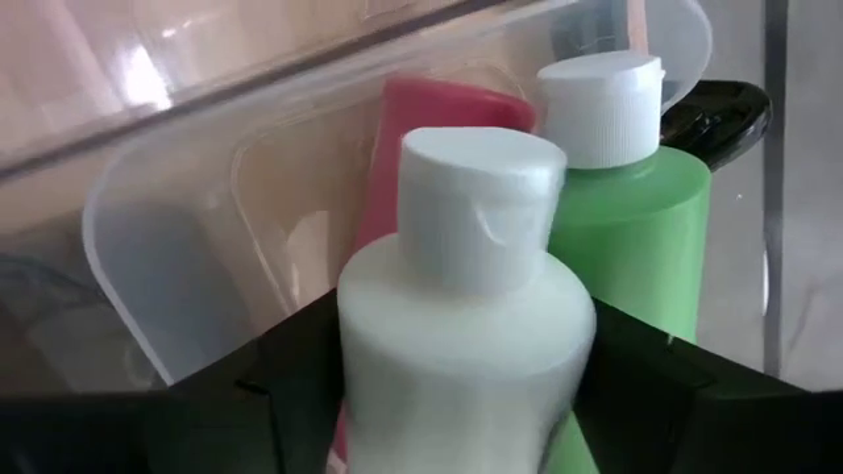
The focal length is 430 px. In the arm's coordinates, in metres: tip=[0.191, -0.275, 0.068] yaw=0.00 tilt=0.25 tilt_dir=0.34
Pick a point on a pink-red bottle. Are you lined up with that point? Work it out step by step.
Pink-red bottle: at (448, 112)
Where the gripper would land: (461, 305)
Offset right in the image ≈ 0.003 m
Offset up in the image ≈ 0.047 m
Image right, in the arm's axes = (cos(yaw), sin(yaw)) = (cos(0.00), sin(0.00)) = (1.000, 0.000)
Image up, in the arm's axes = (-sin(yaw), cos(yaw)) = (0.000, 1.000)
Move = offset right · image right + offset up · image up = 0.003 · (1.000, 0.000) + 0.047 · (0.000, 1.000) = (0.003, 0.047) m
Goal = tip + move = (0.191, -0.275) + (0.003, 0.047) = (0.194, -0.228) m
Distance to move = √(0.003² + 0.047²) = 0.047 m
Lined up (within 0.02 m)? 0.047 ≥ 0.02, so no
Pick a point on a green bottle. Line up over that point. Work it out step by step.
Green bottle: at (632, 210)
Where the gripper would land: (461, 305)
Offset right in the image ≈ 0.034 m
Offset up in the image ≈ 0.027 m
Image right, in the arm's axes = (cos(yaw), sin(yaw)) = (cos(0.00), sin(0.00)) = (1.000, 0.000)
Image up, in the arm's axes = (-sin(yaw), cos(yaw)) = (0.000, 1.000)
Move = offset right · image right + offset up · image up = 0.034 · (1.000, 0.000) + 0.027 · (0.000, 1.000) = (0.034, 0.027) m
Goal = tip + move = (0.191, -0.275) + (0.034, 0.027) = (0.225, -0.248) m
Distance to move = √(0.034² + 0.027²) = 0.043 m
Lined up before the move (within 0.02 m)? 0.043 ≥ 0.02, so no
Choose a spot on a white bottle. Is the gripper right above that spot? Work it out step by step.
White bottle: at (460, 328)
Where the gripper would land: (461, 305)
Offset right in the image ≈ -0.012 m
Offset up in the image ≈ 0.013 m (measured parallel to the ground, though from here the point appears below the landing spot)
Image right, in the arm's axes = (cos(yaw), sin(yaw)) = (cos(0.00), sin(0.00)) = (1.000, 0.000)
Image up, in the arm's axes = (-sin(yaw), cos(yaw)) = (0.000, 1.000)
Move = offset right · image right + offset up · image up = -0.012 · (1.000, 0.000) + 0.013 · (0.000, 1.000) = (-0.012, 0.013) m
Goal = tip + move = (0.191, -0.275) + (-0.012, 0.013) = (0.179, -0.262) m
Distance to move = √((-0.012)² + 0.013²) = 0.018 m
Lined up (within 0.02 m)? 0.018 < 0.02, so yes
